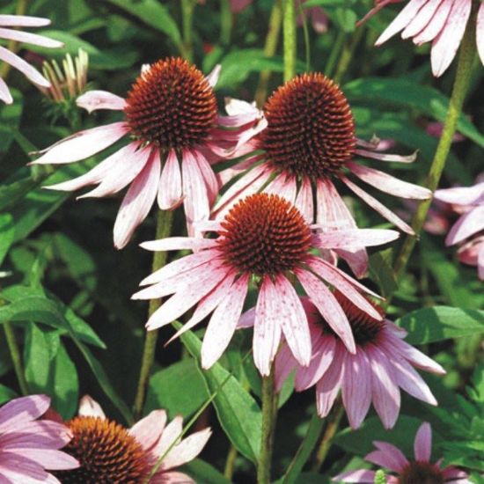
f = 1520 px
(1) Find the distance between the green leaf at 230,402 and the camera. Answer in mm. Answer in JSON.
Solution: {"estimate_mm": 546}
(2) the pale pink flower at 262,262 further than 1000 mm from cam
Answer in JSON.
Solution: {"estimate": false}
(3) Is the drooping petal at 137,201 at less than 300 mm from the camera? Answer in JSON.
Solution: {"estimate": false}
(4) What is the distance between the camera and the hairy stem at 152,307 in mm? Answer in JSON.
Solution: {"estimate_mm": 557}
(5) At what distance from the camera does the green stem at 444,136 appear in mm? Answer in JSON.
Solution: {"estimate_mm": 567}
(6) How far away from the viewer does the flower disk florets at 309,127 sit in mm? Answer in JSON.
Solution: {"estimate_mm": 566}
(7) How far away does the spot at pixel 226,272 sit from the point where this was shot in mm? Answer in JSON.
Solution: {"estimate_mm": 514}
